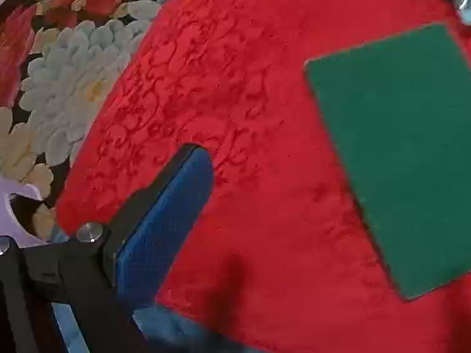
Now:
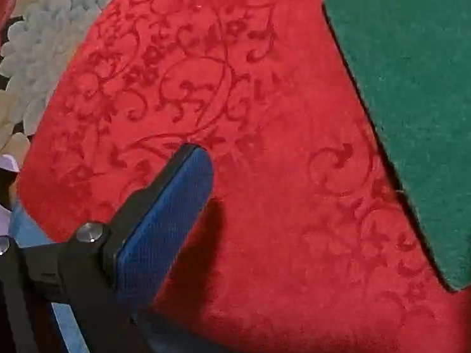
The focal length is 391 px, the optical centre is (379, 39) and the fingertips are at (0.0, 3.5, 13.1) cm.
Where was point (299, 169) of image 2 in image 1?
[285, 203]
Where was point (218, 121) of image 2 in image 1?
[223, 166]
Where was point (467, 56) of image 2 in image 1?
[425, 111]
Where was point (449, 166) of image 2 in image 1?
[407, 202]
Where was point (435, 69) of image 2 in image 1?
[398, 122]
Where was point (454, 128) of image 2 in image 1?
[413, 171]
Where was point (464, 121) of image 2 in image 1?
[422, 165]
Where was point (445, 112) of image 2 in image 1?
[405, 158]
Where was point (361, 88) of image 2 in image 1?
[335, 140]
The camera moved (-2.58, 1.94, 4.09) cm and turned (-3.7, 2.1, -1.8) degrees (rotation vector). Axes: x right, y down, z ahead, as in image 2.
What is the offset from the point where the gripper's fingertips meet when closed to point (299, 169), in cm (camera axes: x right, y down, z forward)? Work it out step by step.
Same point in image 1: (285, 203)
Lens distortion: too large to triangulate
Depth ≈ 15.0 cm
Right of the camera ≈ -3.2 cm
Down from the camera ≈ 5.3 cm
From the fingertips = (right, down, depth) − fingertips = (-3.2, 5.3, 15.0) − (0.0, 3.5, 13.1) = (-3.2, 1.8, 1.9) cm
Is that point where the fingertips would close? no
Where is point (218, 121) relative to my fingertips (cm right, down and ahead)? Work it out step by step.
Same point in image 1: (223, 166)
Lens distortion: too large to triangulate
Depth ≈ 15.6 cm
Right of the camera ≈ -7.0 cm
Down from the camera ≈ 3.6 cm
From the fingertips = (right, down, depth) − fingertips = (-7.0, 3.6, 15.6) − (0.0, 3.5, 13.1) = (-7.0, 0.1, 2.5) cm
Is that point where the fingertips would close? no
